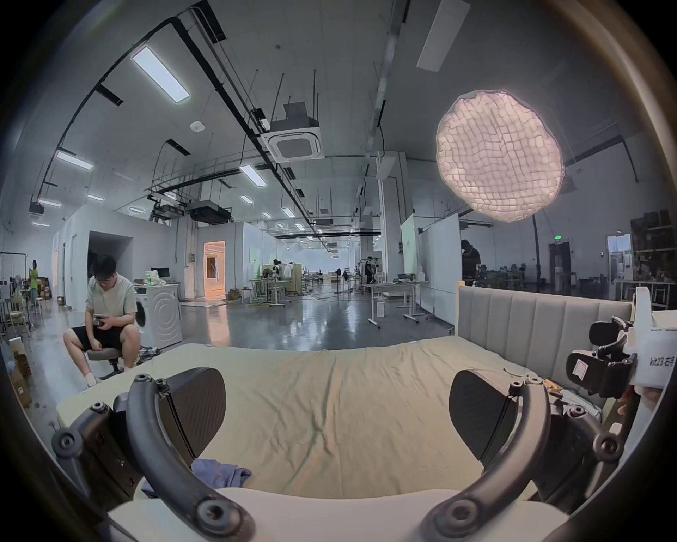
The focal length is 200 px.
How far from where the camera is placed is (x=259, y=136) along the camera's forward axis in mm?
2932

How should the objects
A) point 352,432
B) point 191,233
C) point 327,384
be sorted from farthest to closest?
point 191,233
point 327,384
point 352,432

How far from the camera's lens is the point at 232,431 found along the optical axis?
0.435 metres

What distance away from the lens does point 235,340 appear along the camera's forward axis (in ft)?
8.852

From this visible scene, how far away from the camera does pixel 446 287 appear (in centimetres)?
309.9

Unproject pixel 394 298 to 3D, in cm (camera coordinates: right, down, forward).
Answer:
(178.2, 86.9, 632.1)

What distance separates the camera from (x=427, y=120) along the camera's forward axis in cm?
423.8

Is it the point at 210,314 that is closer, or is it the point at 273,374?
the point at 273,374

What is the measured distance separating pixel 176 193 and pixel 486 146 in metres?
8.525

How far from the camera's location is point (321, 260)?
24.658 ft

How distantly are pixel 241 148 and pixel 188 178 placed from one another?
2.901m

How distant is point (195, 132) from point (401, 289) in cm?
694.7

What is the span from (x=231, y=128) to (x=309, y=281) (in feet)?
18.713

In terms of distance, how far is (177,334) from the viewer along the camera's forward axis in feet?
7.069

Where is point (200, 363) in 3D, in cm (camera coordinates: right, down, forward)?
(-77.4, 51.1, 87.0)

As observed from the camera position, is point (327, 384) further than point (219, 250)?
No

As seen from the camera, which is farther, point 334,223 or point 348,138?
point 334,223

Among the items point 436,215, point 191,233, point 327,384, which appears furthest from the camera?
point 436,215

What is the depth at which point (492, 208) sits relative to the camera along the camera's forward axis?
1.055 metres

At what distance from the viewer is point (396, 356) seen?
40.86 inches

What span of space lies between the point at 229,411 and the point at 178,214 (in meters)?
8.240

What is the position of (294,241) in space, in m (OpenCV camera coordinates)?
(-1.721, -1.154, 7.546)

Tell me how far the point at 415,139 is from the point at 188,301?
934.4 cm
